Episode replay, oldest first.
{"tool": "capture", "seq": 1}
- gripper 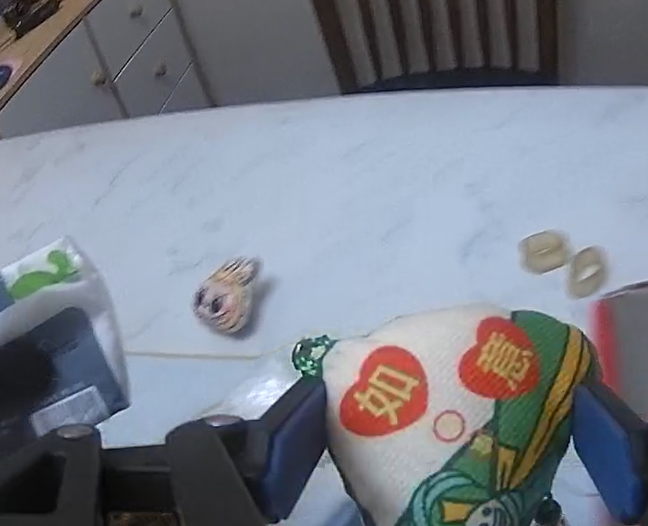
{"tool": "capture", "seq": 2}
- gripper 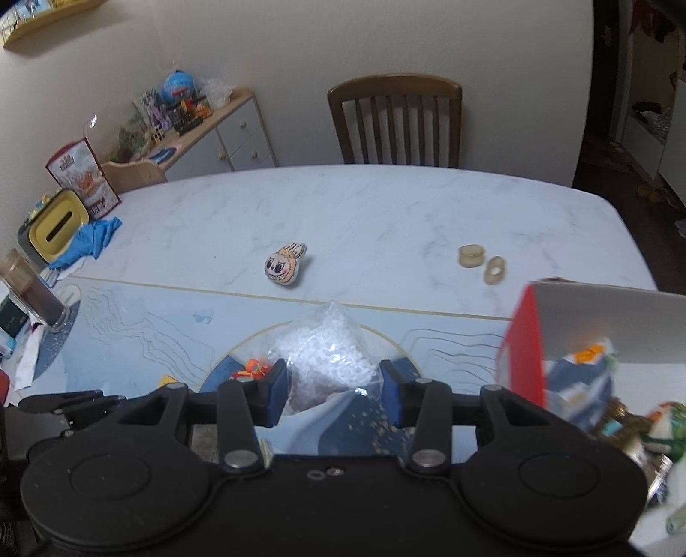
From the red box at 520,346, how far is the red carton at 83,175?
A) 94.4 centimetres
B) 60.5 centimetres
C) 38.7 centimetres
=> A
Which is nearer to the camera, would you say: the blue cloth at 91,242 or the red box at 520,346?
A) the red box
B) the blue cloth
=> A
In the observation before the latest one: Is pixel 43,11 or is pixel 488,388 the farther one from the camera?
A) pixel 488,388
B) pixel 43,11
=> B
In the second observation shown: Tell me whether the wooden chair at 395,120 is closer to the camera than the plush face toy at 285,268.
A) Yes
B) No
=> B
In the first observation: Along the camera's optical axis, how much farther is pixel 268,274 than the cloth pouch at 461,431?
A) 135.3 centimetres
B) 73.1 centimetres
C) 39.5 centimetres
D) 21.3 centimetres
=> C
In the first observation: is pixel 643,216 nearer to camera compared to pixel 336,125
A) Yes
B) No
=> A
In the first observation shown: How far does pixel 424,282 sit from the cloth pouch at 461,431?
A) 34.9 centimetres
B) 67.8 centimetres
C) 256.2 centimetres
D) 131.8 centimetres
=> A
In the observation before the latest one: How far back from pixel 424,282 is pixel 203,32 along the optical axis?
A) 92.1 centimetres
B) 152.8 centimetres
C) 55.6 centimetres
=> A
